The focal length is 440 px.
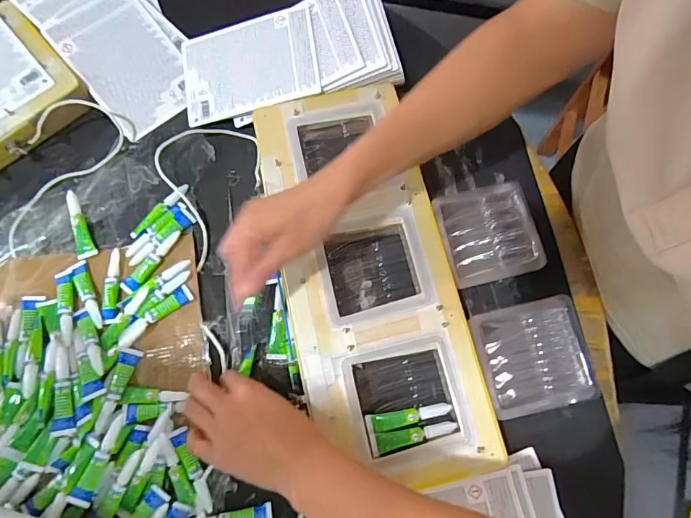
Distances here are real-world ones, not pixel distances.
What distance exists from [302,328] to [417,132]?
0.717 ft

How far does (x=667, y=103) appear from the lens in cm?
24.0

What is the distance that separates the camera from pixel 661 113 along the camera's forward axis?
245 mm

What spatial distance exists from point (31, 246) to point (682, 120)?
60.6 cm

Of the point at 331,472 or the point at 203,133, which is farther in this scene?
the point at 203,133

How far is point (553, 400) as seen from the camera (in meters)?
0.429

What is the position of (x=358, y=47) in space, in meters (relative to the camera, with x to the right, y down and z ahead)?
(0.016, -0.242, 0.509)

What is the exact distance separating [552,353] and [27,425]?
0.515 metres

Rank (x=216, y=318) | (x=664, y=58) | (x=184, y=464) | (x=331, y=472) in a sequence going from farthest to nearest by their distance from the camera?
(x=216, y=318) → (x=184, y=464) → (x=331, y=472) → (x=664, y=58)

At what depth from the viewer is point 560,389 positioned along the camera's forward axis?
0.432 meters

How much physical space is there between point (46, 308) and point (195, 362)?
16.4 cm

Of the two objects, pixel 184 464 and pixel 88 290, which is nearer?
pixel 184 464

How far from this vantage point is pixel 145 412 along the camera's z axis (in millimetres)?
448

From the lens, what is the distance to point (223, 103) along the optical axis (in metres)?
0.540

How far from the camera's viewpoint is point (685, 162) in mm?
245

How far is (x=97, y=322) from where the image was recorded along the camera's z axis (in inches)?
18.69

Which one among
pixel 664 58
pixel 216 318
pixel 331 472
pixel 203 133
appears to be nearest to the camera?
pixel 664 58

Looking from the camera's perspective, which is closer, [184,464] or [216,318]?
[184,464]

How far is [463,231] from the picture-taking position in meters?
0.489

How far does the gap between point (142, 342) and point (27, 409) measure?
115 millimetres

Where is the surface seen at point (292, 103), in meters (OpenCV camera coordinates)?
(-0.060, -0.179, 0.516)

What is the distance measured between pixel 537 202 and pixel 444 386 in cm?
24.4

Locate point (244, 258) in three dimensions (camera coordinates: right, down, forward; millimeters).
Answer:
(-84, 0, 379)
